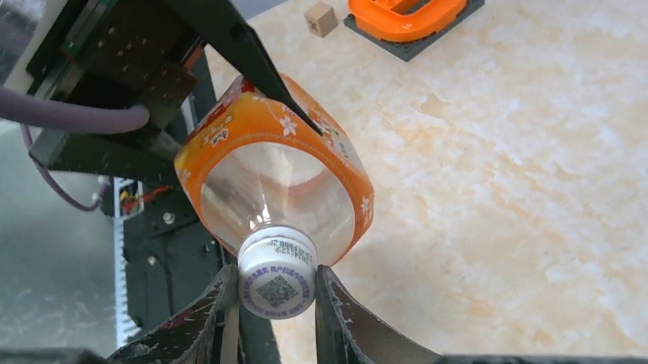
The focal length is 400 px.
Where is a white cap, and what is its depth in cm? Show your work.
Position in the image: (277, 253)
Endpoints: (277, 225), (277, 318)
Apparent size = 318 − 225 = 93 px
Real size ≈ 3.5 cm
Distance = focal length × real size / apparent size = 400 × 3.5 / 93 = 15.1 cm
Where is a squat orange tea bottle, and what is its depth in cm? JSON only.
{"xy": [275, 182], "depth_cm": 17.2}
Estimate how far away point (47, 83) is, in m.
0.154
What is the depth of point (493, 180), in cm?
37.7
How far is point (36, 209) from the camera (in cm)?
56.1
